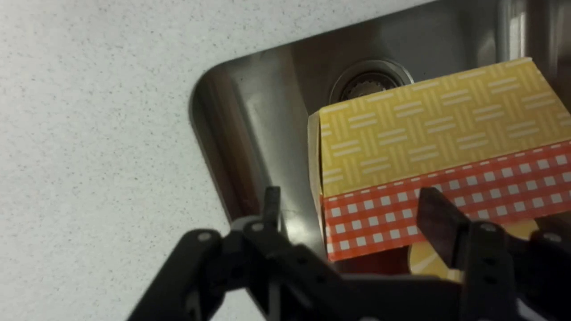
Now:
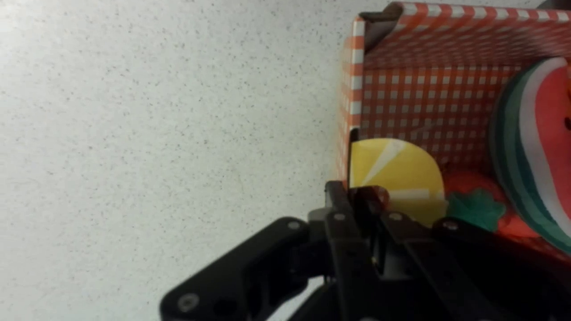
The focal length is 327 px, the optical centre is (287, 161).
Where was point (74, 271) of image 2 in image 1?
out of view
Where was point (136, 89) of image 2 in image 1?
out of view
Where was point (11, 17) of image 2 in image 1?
out of view
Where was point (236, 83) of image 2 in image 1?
out of view
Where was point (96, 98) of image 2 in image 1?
out of view
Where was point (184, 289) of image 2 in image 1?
on the gripper
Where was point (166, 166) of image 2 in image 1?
out of view
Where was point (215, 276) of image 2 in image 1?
on the gripper
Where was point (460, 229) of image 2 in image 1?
on the gripper
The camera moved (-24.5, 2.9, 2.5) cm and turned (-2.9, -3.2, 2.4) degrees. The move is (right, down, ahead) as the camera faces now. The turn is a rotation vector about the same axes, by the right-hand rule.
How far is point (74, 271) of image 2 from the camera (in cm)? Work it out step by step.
Same point in image 1: out of view, so can't triangulate
Estimated depth: about 34.3 cm
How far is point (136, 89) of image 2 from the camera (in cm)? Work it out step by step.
Same point in image 1: out of view, so can't triangulate
Estimated depth: about 26.6 cm
